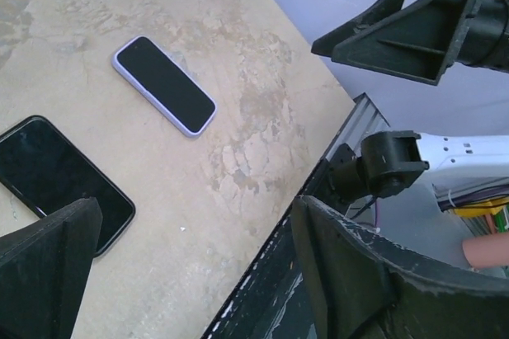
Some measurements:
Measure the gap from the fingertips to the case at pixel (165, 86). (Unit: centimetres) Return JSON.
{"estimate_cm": 34.8}
